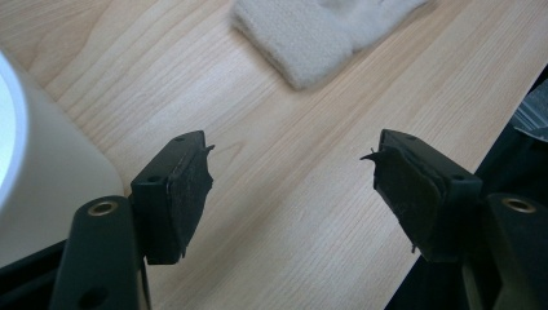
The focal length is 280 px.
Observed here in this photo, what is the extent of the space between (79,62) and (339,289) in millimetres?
206

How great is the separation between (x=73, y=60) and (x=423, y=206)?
20.3 centimetres

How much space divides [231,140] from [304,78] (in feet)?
0.20

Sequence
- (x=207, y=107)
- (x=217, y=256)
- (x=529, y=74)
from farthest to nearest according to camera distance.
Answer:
(x=529, y=74)
(x=207, y=107)
(x=217, y=256)

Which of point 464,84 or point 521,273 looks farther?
point 464,84

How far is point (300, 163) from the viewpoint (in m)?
0.18

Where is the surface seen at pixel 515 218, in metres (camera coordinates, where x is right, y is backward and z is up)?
(0.054, -0.062, -0.014)

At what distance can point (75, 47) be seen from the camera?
0.570 ft

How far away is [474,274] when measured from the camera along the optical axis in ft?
0.22

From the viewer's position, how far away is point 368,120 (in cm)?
19.3

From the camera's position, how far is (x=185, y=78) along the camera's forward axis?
18.0cm

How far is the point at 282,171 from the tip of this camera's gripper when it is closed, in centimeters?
6.6

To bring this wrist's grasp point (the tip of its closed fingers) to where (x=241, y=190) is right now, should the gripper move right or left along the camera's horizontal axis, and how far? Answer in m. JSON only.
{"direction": "left", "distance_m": 0.024}

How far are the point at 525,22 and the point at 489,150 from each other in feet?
0.42

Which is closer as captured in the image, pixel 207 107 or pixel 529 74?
pixel 207 107

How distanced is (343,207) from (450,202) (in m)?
0.10

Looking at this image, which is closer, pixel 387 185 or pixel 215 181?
pixel 387 185

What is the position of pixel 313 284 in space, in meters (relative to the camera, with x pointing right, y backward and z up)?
(0.022, -0.156, -0.072)

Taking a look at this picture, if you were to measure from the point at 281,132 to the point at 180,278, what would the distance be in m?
0.10

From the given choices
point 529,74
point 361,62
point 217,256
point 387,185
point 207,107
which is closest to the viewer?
point 387,185

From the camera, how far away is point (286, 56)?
18.0cm

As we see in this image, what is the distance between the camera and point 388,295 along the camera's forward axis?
0.16 metres

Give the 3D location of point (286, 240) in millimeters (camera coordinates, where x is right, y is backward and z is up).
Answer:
(7, -160, -49)

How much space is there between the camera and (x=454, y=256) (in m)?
0.08

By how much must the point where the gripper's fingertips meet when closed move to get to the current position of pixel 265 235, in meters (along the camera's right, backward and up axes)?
(-0.010, -0.052, -0.050)

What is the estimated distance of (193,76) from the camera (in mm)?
181

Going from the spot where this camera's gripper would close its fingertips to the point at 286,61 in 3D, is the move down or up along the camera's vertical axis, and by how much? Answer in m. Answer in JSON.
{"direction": "up", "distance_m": 0.056}
